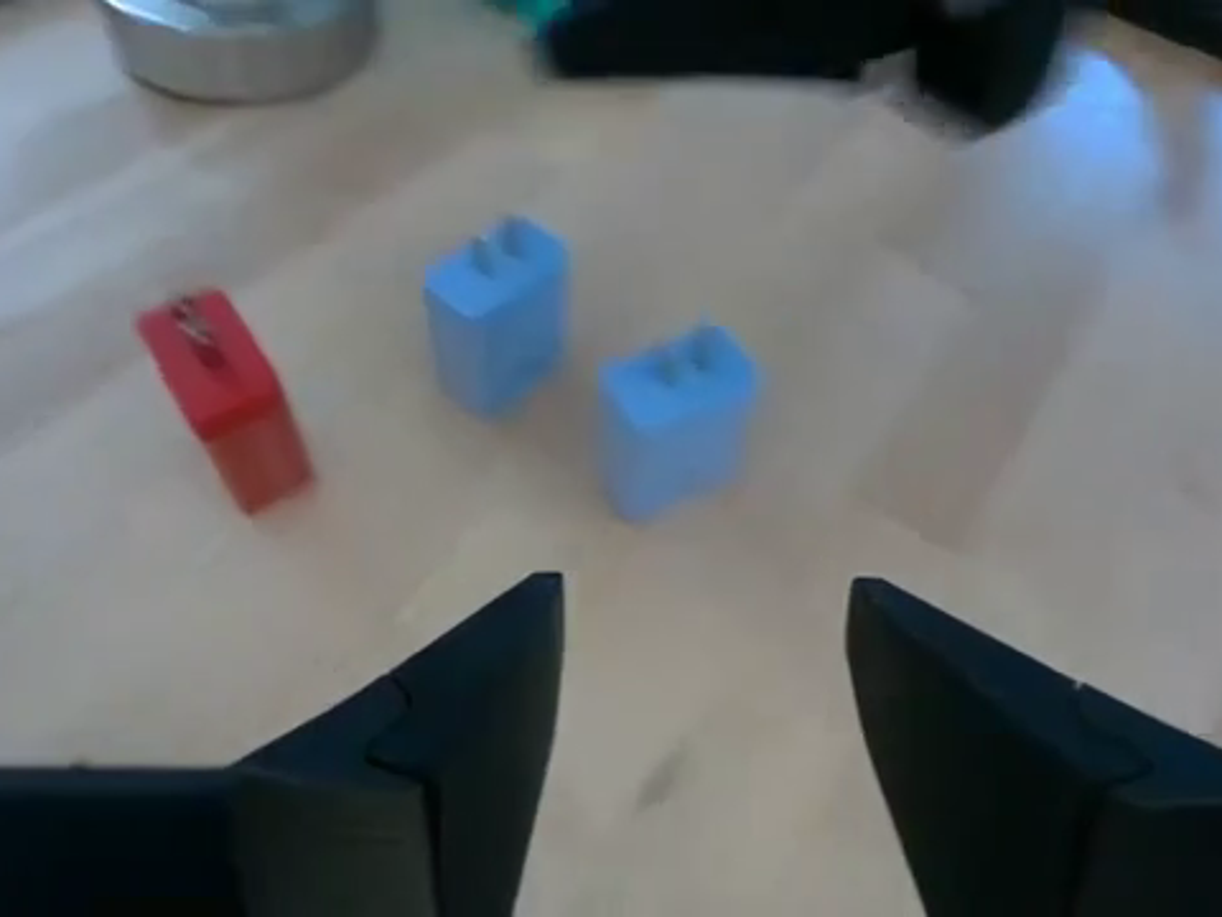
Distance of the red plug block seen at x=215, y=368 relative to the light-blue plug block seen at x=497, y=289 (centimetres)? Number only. 8.7
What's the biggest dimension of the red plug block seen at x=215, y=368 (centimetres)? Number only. 6.7
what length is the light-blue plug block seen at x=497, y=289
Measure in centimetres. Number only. 6.8
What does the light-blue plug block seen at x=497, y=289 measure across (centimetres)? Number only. 4.8
